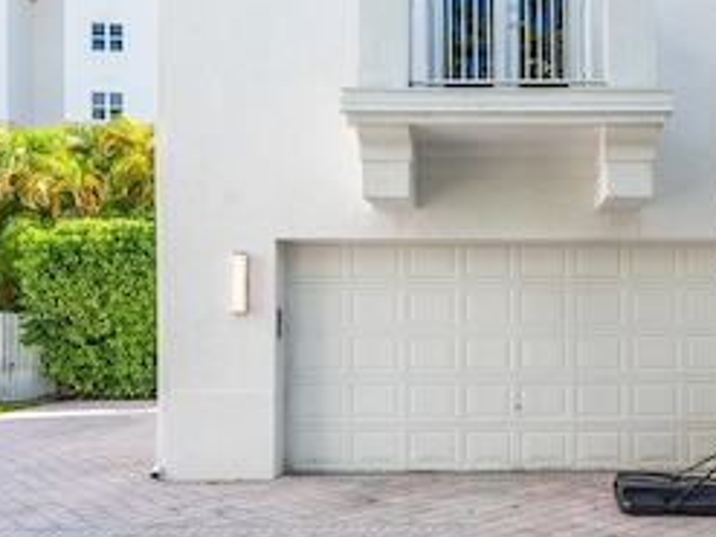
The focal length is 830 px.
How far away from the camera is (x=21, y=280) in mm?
15937

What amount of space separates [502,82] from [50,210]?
11772 mm

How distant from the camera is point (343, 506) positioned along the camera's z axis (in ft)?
22.0

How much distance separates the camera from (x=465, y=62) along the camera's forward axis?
7.49m

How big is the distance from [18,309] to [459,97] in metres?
12.1

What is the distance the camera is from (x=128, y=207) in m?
18.0

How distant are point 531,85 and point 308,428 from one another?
378 centimetres

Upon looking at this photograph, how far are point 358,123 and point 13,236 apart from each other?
11188mm

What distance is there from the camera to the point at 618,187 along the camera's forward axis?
22.2 ft

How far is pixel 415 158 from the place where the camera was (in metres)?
7.60

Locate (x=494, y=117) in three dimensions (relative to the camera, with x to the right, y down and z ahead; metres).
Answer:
(1.16, -1.22, 6.76)

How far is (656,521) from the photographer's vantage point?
5781mm

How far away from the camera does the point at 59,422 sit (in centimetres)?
1261

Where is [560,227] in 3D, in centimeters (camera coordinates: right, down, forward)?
(191, -37, 745)

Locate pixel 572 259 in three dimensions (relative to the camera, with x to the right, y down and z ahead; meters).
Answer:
(2.08, -0.08, 7.67)

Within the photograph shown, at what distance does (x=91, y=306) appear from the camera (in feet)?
50.8
